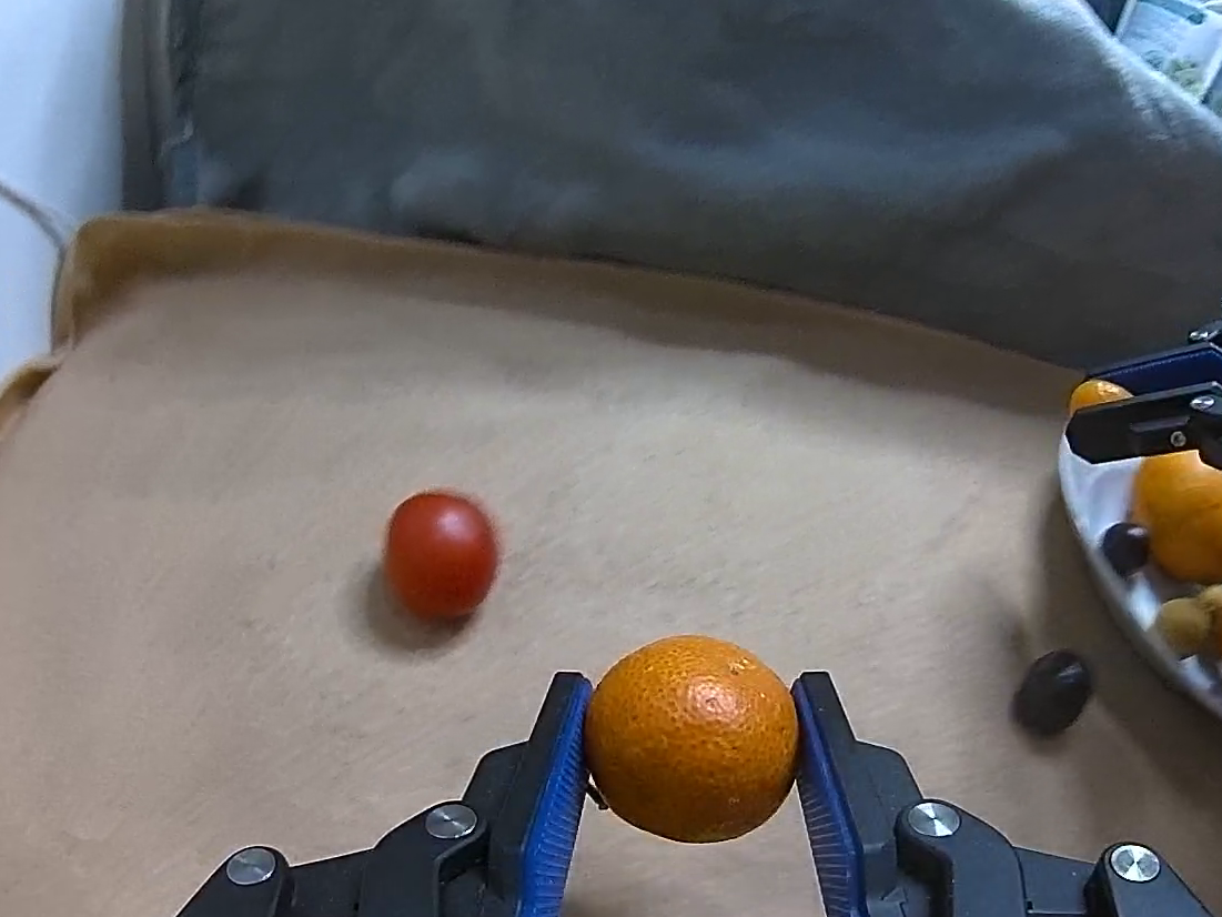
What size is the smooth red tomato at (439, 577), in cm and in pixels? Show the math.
Actual size ≈ 3.5 cm
Edge pixels: (435, 629), (446, 489)
Size in the image = √((446 − 435)² + (629 − 489)²) = 140 px
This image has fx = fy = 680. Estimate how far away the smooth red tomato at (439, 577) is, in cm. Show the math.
Distance from the camera = focal length × actual size / size in the image = 680 × 3.5 / 140 = 17.0 cm
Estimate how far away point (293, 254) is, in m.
0.229
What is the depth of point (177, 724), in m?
0.125
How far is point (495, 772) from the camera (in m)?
0.090
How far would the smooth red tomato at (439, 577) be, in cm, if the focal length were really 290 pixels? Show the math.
Distance from the camera = focal length × actual size / size in the image = 290 × 3.5 / 140 = 7.2 cm
